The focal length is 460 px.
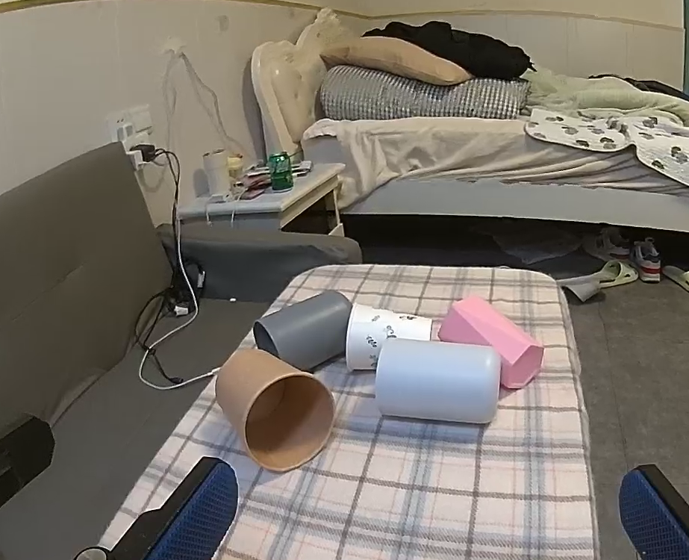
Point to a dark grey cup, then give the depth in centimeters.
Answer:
(302, 330), 47.3 centimeters

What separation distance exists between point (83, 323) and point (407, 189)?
1190mm

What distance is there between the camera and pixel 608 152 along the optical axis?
134.2cm

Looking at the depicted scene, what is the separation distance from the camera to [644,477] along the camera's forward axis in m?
0.08

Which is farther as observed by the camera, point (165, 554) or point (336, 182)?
point (336, 182)

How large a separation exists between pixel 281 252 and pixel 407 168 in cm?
78.4

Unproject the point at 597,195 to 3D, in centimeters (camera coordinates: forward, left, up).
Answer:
(141.4, -86.2, 31.7)

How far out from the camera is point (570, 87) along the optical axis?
72.70 inches

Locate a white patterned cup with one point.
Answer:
(383,335)

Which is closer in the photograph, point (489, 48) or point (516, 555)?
point (516, 555)

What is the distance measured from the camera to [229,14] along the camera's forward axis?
1.50m

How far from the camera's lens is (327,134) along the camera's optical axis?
67.04 inches

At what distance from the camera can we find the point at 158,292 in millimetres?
1105

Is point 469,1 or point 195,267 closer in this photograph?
point 195,267

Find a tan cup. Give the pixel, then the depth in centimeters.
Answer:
(276,410), 43.9 centimeters

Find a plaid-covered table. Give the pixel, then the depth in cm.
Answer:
(401, 546), 28.6 cm

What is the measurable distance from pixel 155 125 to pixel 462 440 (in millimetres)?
1275

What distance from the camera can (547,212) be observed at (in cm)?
151.4

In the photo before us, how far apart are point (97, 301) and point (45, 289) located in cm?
14.2

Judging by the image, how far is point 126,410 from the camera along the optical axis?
0.80 metres

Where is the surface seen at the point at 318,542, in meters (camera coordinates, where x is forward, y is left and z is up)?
(0.302, 0.026, -0.191)

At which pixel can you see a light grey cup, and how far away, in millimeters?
(437, 382), 366 millimeters

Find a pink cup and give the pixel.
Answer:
(491, 339)
